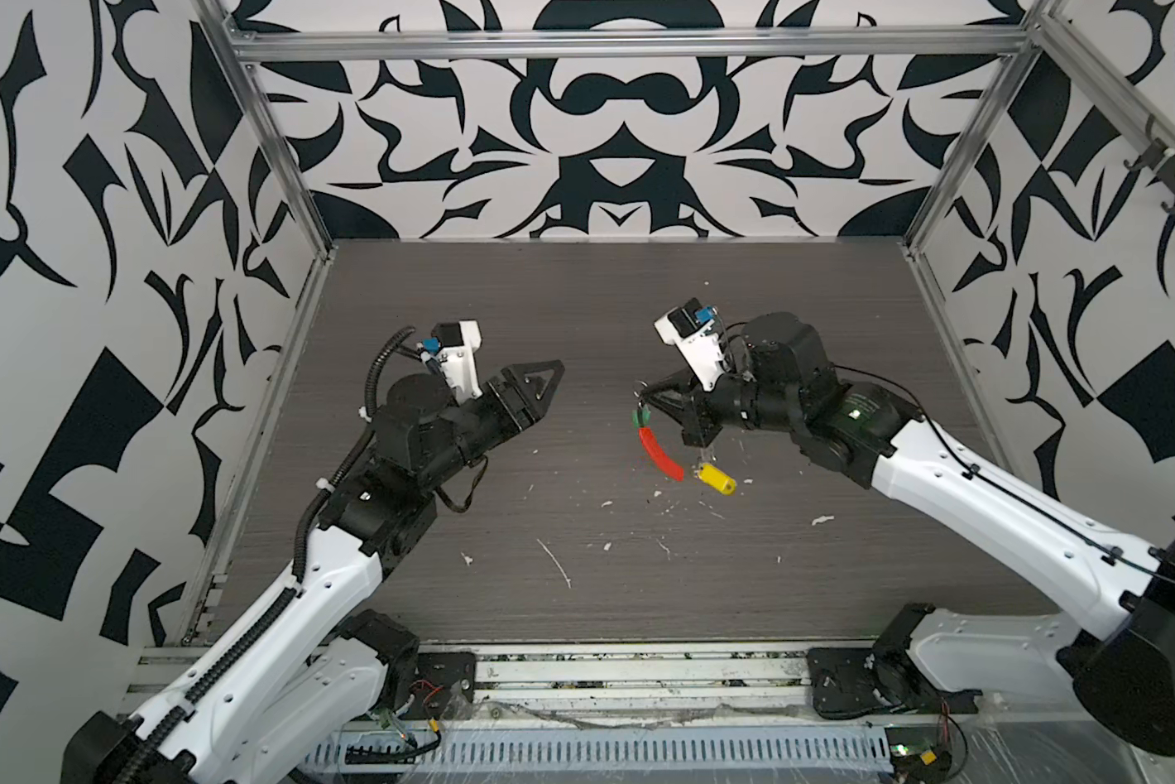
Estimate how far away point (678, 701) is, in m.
0.742
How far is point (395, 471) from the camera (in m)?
0.579
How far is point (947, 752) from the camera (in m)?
0.717
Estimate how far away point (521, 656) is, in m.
0.784
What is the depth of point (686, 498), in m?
0.905
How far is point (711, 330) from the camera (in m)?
0.661
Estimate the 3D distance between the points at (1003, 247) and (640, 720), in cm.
89.1
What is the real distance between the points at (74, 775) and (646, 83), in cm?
100.0
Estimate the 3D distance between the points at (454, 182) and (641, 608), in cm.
78.9
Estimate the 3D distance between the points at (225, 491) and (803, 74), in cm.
112.1
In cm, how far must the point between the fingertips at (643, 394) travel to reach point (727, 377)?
11.9
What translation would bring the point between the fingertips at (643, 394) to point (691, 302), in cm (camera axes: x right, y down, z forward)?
4.3, -10.8, -8.7
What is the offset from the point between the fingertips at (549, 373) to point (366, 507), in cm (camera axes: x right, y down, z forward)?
-14.9, 9.9, -18.7
